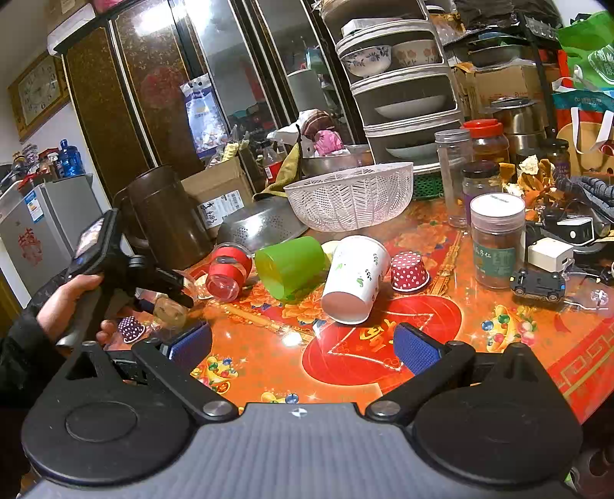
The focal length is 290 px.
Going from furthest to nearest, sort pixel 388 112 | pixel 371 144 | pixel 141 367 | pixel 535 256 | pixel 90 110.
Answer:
pixel 90 110 > pixel 371 144 > pixel 388 112 > pixel 535 256 > pixel 141 367

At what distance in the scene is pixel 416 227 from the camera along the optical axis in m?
0.435

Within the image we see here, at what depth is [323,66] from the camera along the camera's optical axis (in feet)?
3.450

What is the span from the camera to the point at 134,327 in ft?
1.341

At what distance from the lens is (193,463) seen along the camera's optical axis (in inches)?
1.50

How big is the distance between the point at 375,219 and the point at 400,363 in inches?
10.01

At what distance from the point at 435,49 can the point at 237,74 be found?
0.896 metres

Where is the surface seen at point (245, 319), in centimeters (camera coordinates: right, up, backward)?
(-7.8, -8.5, -37.1)

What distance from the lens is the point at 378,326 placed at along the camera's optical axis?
0.903 feet

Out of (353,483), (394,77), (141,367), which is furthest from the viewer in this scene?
(394,77)

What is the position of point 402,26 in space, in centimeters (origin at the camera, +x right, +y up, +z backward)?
(18.0, 41.5, -36.9)

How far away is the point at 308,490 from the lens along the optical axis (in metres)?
0.035

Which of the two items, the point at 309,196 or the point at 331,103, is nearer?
the point at 309,196

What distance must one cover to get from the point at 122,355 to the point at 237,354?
245 millimetres

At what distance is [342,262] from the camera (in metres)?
0.290

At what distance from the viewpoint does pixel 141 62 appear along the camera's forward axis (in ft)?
2.944

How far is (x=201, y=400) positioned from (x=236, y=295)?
366 mm

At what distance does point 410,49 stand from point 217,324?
23.25 inches

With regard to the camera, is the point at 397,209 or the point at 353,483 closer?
the point at 353,483

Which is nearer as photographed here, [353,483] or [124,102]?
[353,483]

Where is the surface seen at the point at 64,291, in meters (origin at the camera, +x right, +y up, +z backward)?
(-0.238, -0.036, -0.209)

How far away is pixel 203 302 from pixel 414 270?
332mm

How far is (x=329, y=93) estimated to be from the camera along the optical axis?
111.0 centimetres
